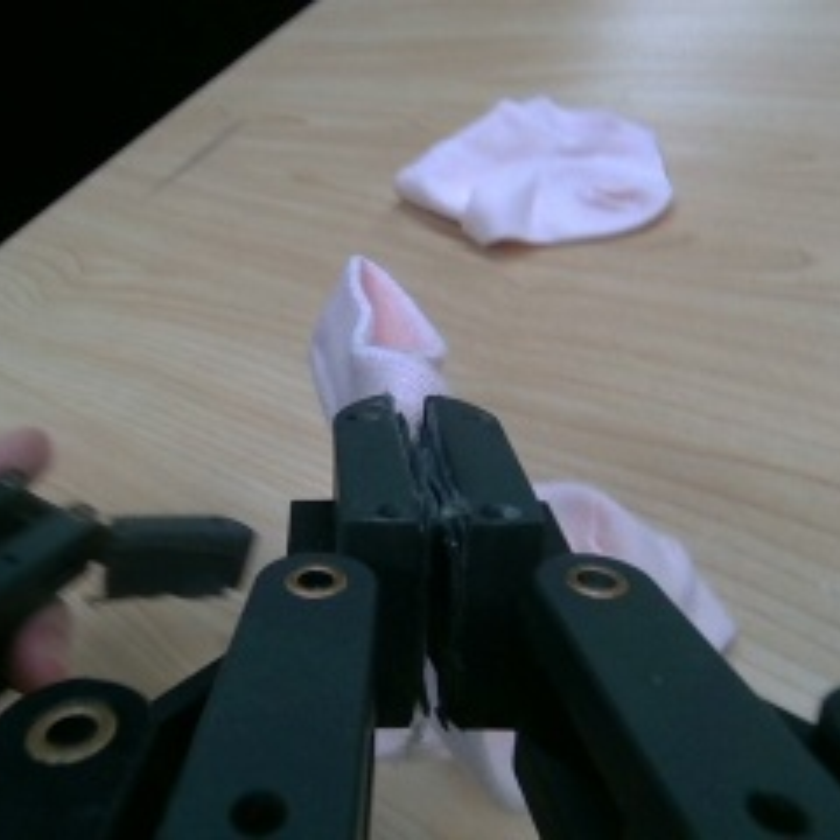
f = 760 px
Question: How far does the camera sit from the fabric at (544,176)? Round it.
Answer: 33 centimeters

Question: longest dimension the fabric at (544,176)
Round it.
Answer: 11 centimeters

